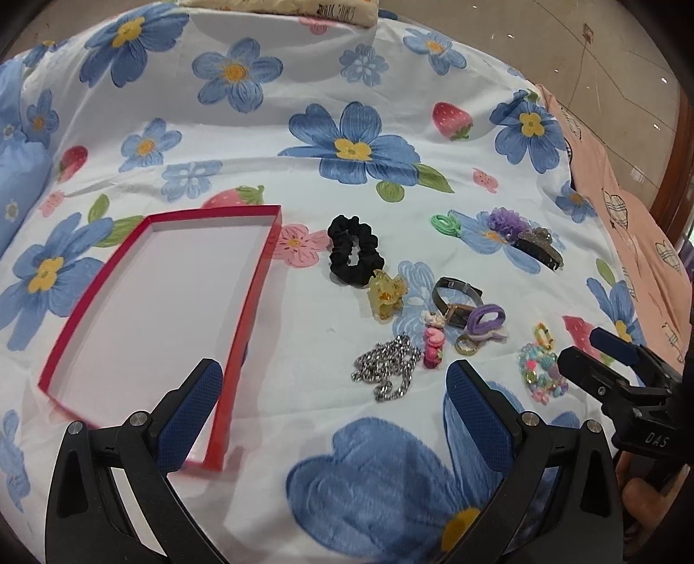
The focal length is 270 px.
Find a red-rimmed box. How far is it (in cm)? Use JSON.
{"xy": [174, 298], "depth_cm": 24.2}
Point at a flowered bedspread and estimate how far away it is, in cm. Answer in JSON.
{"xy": [167, 106], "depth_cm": 37.2}
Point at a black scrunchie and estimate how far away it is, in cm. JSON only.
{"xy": [343, 227], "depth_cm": 30.2}
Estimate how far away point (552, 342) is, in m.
0.225
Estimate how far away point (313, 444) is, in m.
0.153
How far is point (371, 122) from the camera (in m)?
0.506
